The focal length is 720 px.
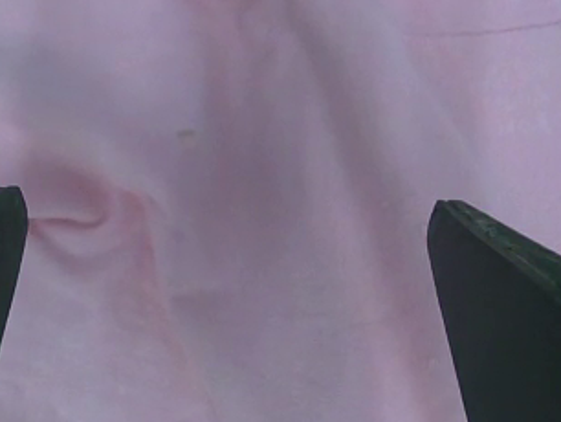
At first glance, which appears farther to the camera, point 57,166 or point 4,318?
point 57,166

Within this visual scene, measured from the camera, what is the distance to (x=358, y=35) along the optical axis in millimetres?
238

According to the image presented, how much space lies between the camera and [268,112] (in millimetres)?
237

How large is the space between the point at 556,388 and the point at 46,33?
0.195 metres

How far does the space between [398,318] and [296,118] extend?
72mm

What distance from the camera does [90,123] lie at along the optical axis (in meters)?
0.232

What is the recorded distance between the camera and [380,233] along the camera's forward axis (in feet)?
0.773

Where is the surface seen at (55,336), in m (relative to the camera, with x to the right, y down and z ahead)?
(-0.072, 0.040, 0.231)

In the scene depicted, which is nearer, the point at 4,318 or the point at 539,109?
the point at 4,318

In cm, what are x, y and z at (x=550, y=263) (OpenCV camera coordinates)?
(4.0, 0.7, 10.9)

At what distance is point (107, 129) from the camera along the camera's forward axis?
0.233 metres

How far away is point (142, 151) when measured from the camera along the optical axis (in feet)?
0.766

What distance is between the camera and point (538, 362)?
0.103 meters

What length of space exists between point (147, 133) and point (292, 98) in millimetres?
49

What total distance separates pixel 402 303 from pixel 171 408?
0.080m

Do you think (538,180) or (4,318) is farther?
(538,180)

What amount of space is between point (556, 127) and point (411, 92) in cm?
5.0

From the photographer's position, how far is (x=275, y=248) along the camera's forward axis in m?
0.236

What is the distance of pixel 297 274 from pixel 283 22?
3.28 inches

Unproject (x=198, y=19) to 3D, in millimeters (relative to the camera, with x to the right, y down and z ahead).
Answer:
(-28, -65, 237)

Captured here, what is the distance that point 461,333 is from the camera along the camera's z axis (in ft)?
0.445
